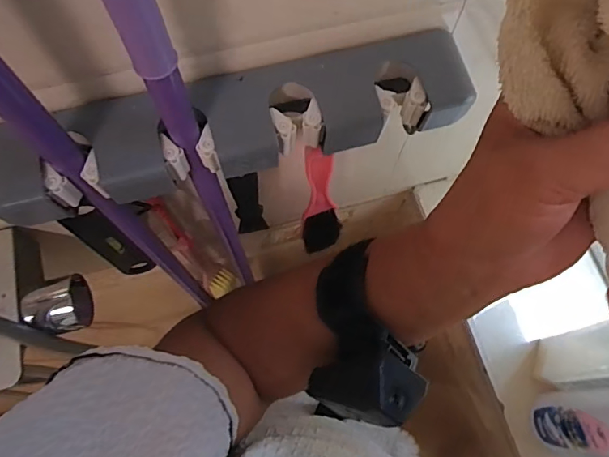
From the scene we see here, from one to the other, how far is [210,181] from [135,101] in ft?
0.267

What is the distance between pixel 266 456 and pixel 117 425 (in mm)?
94

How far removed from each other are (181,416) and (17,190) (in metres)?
0.162

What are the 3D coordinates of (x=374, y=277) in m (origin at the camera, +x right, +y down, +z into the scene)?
(0.038, 0.026, 0.250)

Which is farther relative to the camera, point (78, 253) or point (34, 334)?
point (78, 253)

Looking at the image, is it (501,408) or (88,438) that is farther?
(501,408)

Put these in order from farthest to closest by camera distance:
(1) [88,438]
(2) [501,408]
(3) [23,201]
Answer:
(2) [501,408] > (3) [23,201] > (1) [88,438]

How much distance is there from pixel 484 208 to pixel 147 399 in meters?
0.189

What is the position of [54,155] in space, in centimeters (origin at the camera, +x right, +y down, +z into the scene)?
(-14.7, -4.3, 27.3)

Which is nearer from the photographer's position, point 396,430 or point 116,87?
point 116,87

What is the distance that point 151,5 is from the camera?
0.199 m

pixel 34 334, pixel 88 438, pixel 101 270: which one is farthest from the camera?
pixel 101 270

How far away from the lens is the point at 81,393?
23.9 centimetres

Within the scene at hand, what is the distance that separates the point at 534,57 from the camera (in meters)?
0.177

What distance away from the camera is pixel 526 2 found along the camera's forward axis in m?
0.169

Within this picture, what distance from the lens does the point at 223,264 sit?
2.143ft

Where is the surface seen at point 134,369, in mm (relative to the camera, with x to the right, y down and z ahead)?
(-95, 78, 258)

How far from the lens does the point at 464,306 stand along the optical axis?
0.237 meters

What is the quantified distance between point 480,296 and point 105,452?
0.188 metres

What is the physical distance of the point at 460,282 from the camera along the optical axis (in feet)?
0.739

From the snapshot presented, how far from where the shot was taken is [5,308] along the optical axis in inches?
15.29

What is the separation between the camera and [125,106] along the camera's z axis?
0.291 m

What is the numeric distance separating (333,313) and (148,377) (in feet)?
0.352
